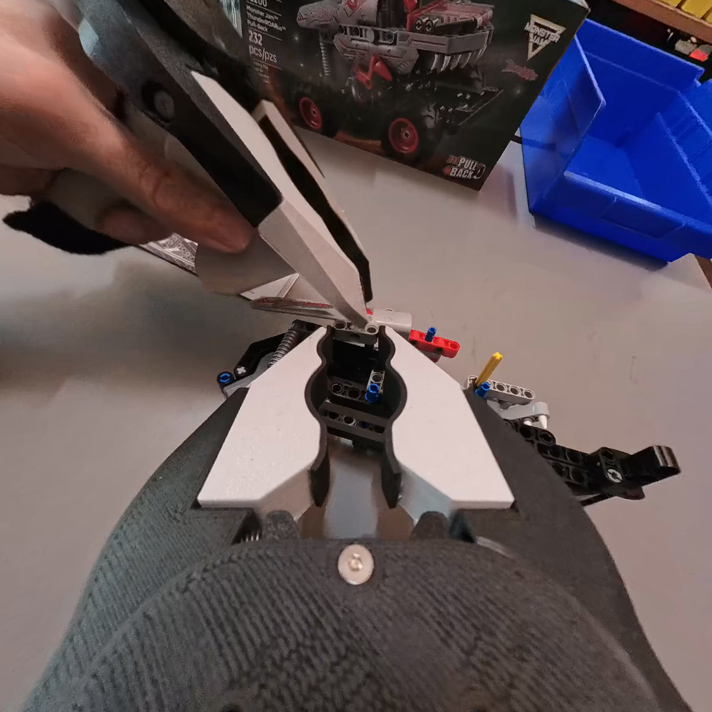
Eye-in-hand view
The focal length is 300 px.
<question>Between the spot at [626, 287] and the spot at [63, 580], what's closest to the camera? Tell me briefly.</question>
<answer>The spot at [63, 580], I think.</answer>
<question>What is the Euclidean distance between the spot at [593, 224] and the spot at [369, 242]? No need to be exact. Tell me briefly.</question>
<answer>Approximately 0.26 meters.</answer>
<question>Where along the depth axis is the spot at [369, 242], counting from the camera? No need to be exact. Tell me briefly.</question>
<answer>Somewhere near 0.26 meters.</answer>
